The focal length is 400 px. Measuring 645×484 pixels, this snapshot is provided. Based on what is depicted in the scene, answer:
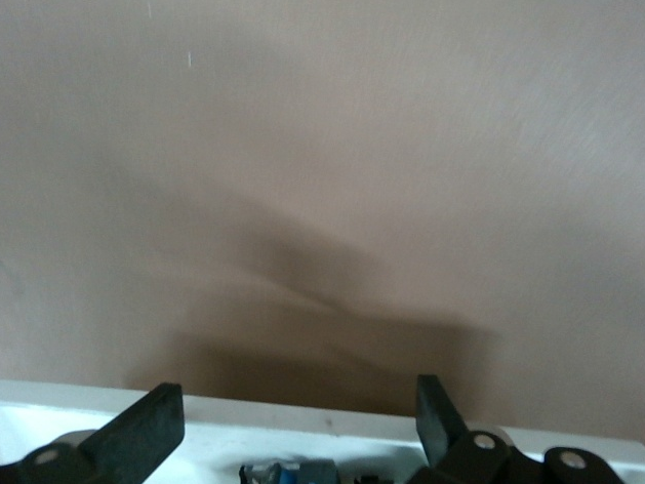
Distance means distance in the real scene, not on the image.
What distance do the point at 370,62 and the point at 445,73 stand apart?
3.4 centimetres

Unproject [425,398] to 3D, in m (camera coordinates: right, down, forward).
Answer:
(0.036, 0.055, 0.137)

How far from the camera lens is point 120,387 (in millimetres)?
257

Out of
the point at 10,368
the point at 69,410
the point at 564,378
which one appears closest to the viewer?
the point at 69,410

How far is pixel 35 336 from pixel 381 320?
215 mm

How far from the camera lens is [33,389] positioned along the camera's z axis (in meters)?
0.163

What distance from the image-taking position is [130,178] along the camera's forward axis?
0.205 m

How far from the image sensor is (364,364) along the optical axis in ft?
0.778

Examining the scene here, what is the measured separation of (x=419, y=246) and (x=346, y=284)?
4.5 centimetres

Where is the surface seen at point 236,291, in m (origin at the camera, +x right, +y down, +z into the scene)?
(-0.049, 0.028, 0.225)

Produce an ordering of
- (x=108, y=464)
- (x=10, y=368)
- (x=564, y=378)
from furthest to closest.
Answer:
(x=10, y=368), (x=564, y=378), (x=108, y=464)

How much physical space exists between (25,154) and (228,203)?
0.352 feet

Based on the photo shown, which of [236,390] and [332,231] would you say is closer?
[332,231]

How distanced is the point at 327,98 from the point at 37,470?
16.7 cm

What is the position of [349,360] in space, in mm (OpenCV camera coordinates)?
(16, 71, 236)

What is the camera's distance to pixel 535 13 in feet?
0.542

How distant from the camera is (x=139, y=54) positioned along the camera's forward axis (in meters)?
0.182

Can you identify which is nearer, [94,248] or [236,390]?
[94,248]

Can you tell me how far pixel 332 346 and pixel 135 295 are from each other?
0.119 meters

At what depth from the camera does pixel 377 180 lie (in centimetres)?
19.6

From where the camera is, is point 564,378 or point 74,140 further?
point 564,378

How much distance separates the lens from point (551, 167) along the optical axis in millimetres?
187

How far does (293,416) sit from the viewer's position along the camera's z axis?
162 millimetres
